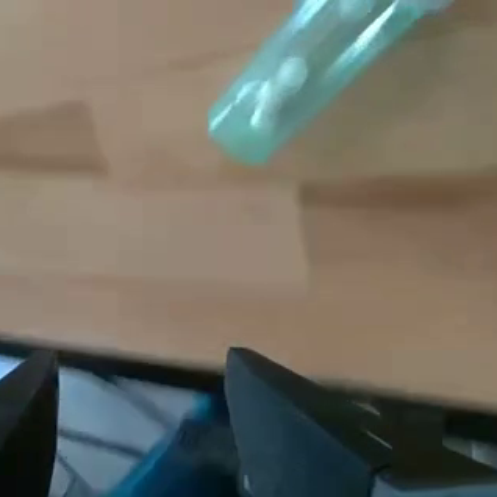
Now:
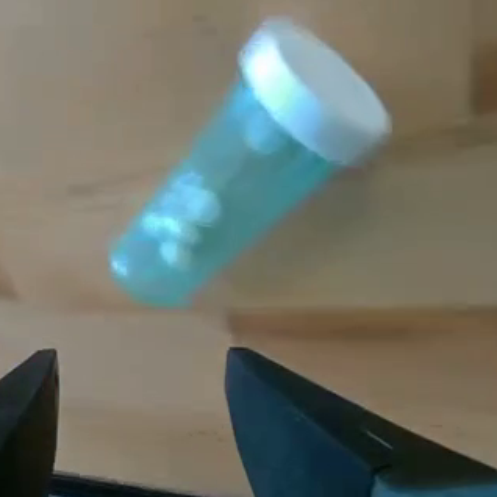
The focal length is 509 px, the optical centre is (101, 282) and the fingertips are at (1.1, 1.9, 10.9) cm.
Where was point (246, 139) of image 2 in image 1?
[339, 4]
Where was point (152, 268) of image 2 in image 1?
[241, 135]
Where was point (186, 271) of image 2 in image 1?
[270, 136]
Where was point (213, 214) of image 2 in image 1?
[299, 80]
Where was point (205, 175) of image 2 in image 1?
[296, 42]
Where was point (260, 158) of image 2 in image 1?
[349, 21]
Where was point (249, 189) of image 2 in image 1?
[335, 52]
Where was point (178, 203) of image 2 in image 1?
[269, 71]
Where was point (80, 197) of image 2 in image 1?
[179, 68]
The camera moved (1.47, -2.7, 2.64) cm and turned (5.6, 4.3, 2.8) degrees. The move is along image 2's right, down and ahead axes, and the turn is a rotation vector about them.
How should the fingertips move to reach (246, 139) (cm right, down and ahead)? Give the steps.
In image 1: (339, 4)
Lens distortion: small
Without the rotation = (339, 4) rotated by (-5.6, -4.3, -2.8) degrees = (273, 63)
Disparity in y = 63 - 139 = -76 px
Pixels from centre = 63 - 282 = -219 px
Depth = (focal length * move down - pixels from centre * move ahead) / disparity = (509 * (-2.7) - (-219) * 2.64) / (-76) = (-1374.3 - (-578.16)) / (-76) = -796.14 / (-76) = 10.5 cm
Right of the camera = (x - centre x) * depth / focal length = (246 - 101) * 10.5 / 509 = 3.0 cm
Down from the camera = (y - centre y) * depth / focal length = (139 - 282) * 10.5 / 509 = -2.9 cm
From the fingertips = (right, down, depth) - fingertips = (3.0, -2.9, 10.5) - (1.1, 1.9, 10.9) = (1.9, -4.8, -0.4) cm
Between the fingers? no
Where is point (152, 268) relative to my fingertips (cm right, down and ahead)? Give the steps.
In image 1: (241, 135)
Lens distortion: small
Without the rotation = (241, 135) rotated by (-5.6, -4.3, -2.8) degrees = (192, 184)
Disparity in y = 184 - 268 = -84 px
Pixels from centre = 184 - 282 = -98 px
Depth = (focal length * move down - pixels from centre * move ahead) / disparity = (509 * (-2.7) - (-98) * 2.64) / (-84) = (-1374.3 - (-258.72)) / (-84) = -1115.58 / (-84) = 13.3 cm
Right of the camera = (x - centre x) * depth / focal length = (152 - 101) * 13.3 / 509 = 1.3 cm
Down from the camera = (y - centre y) * depth / focal length = (268 - 282) * 13.3 / 509 = -0.4 cm
From the fingertips = (right, down, depth) - fingertips = (1.3, -0.4, 13.3) - (1.1, 1.9, 10.9) = (0.2, -2.3, 2.4) cm
Between the fingers? no
